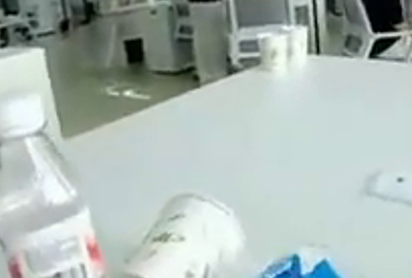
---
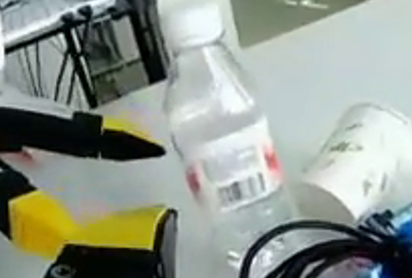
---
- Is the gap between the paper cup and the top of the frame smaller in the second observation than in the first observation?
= yes
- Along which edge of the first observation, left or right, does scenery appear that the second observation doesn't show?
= right
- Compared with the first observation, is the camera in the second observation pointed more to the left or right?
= left
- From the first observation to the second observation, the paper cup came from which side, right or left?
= left
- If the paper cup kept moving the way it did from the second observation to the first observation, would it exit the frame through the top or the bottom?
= the bottom
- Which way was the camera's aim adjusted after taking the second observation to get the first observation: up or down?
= up
